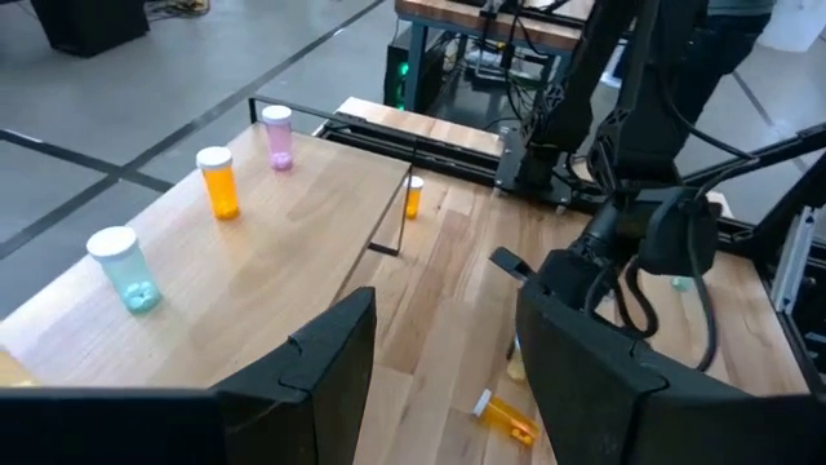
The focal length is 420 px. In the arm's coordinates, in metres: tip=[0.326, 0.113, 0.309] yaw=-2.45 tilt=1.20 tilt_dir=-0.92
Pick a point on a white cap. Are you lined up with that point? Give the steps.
White cap: pixel (112, 243)
Spot straight below the gripper: below the image
Offset right in the image: about -0.192 m
Offset up in the image: about 0.125 m
Image right, in the arm's axes = (cos(yaw), sin(yaw)) = (cos(-2.45), sin(-2.45)) = (-0.770, -0.638)
Image up, in the arm's axes = (-sin(yaw), cos(yaw)) = (0.638, -0.770)
Move = offset right * image right + offset up * image up = -0.192 * (-0.770, -0.638) + 0.125 * (0.638, -0.770) = (0.228, 0.026) m
New position = tip + move = (0.326, 0.113) + (0.228, 0.026) = (0.554, 0.139) m
Length of the move = sqrt(0.228^2 + 0.026^2) = 0.229 m
Lined up (within 0.02 m)? 0.229 >= 0.02, so no
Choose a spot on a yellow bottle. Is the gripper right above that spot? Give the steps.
Yellow bottle: pixel (497, 413)
Spot straight below the gripper: below the image
Offset right in the image: about 0.104 m
Offset up in the image: about 0.126 m
Image right, in the arm's axes = (cos(yaw), sin(yaw)) = (cos(-2.45), sin(-2.45)) = (-0.770, -0.638)
Image up, in the arm's axes = (-sin(yaw), cos(yaw)) = (0.638, -0.770)
Move = offset right * image right + offset up * image up = 0.104 * (-0.770, -0.638) + 0.126 * (0.638, -0.770) = (0.000, -0.163) m
New position = tip + move = (0.326, 0.113) + (0.000, -0.163) = (0.326, -0.050) m
Length of the move = sqrt(0.000^2 + (-0.163)^2) = 0.163 m
Lined up (within 0.02 m)? 0.163 >= 0.02, so no
